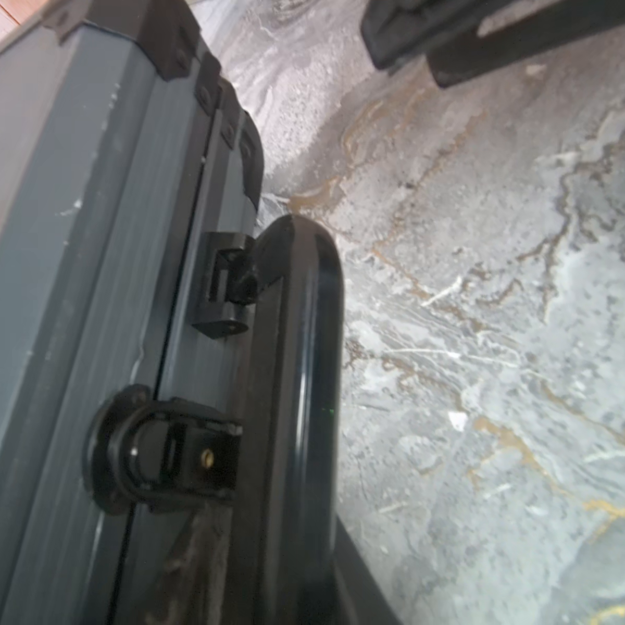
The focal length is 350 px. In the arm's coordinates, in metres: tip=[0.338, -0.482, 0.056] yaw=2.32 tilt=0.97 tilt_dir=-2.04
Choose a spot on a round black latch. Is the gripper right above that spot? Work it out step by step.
Round black latch: pixel (161, 455)
Going straight down, the gripper lands at: (314, 508)
Offset right in the picture ≈ -0.020 m
Offset up in the picture ≈ 0.014 m
Picture right, in the arm's axes = (cos(yaw), sin(yaw)) = (cos(2.32), sin(2.32)) = (-0.681, 0.732)
Picture up, in the arm's axes = (-sin(yaw), cos(yaw)) = (-0.732, -0.681)
Move = offset right × picture right + offset up × picture up = -0.020 × (-0.681, 0.732) + 0.014 × (-0.732, -0.681) = (0.003, -0.024) m
Target = tip + move = (0.338, -0.482) + (0.003, -0.024) = (0.341, -0.506) m
Distance to move = √(0.003² + (-0.024)²) = 0.024 m
Lined up (within 0.02 m)? 0.024 ≥ 0.02, so no
